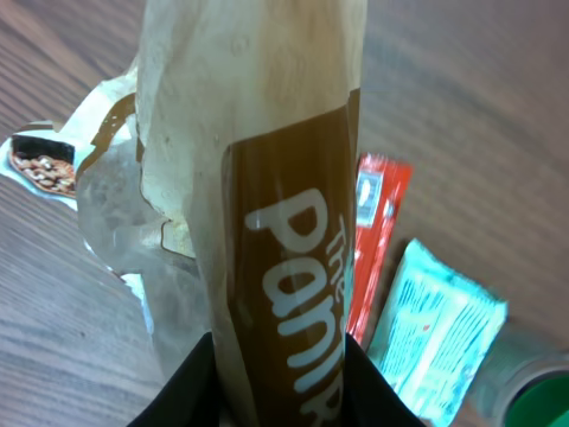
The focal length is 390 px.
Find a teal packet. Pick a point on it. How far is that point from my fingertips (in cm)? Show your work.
Where the fingertips would meet: pixel (282, 353), depth ≈ 9.5 cm
Teal packet: pixel (443, 316), depth ≈ 23.9 cm
Ahead = object depth - fingertip depth = 23.9 - 9.5 = 14.4 cm
Right of the fingertips ≈ 10.0 cm
Down from the fingertips ≈ 3.0 cm
Distance = √(ahead² + right² + down²) = √(14.4² + 10.0² + 3.0²) = 17.8 cm
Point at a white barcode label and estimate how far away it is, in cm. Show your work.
Position in the image: (370, 178)
Opposite edges: (364, 227), (370, 173)
Size in the image = √((370 - 364)² + (227 - 173)²) = 54 px
Real size ≈ 3.5 cm
Depth = focal length × real size / size in the image = 390 × 3.5 / 54 = 25.3 cm
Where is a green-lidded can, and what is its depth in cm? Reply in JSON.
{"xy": [562, 401], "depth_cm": 20.3}
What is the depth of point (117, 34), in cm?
20.9
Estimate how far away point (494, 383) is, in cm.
23.6
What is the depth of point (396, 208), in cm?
24.7
